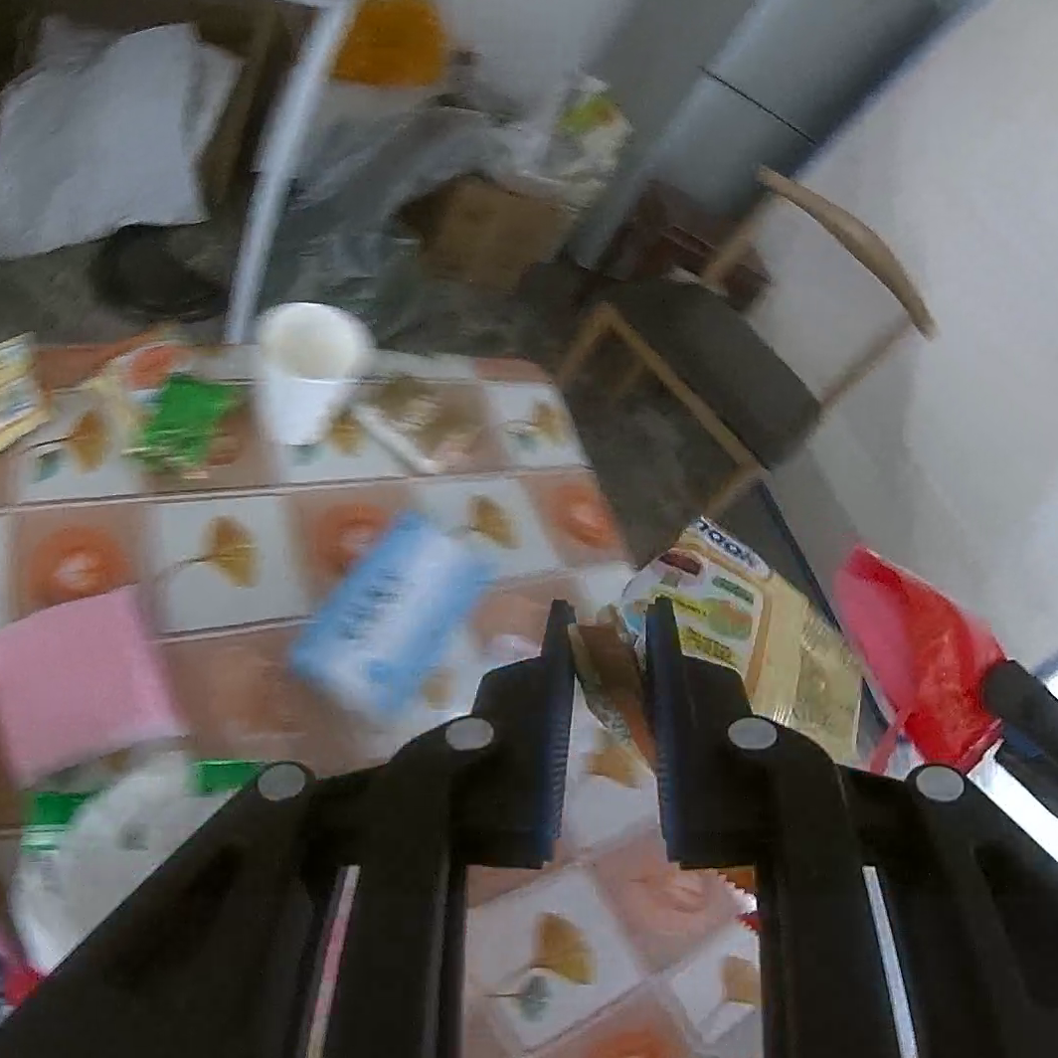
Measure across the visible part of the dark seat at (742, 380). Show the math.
True span ≈ 40.4 cm
Edge pixels: (646, 280), (801, 442)
Span in pixels = √((801 - 646)² + (442 - 280)²) = 224 px
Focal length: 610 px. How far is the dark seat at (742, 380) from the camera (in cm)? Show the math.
Distance = focal length · true span / span in pixels = 610 · 40.4 / 224 = 110.0 cm
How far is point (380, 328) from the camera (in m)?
1.166
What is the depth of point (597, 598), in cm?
47.2
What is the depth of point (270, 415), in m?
0.375
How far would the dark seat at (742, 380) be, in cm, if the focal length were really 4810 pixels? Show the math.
Distance = focal length · true span / span in pixels = 4810 · 40.4 / 224 = 867.5 cm
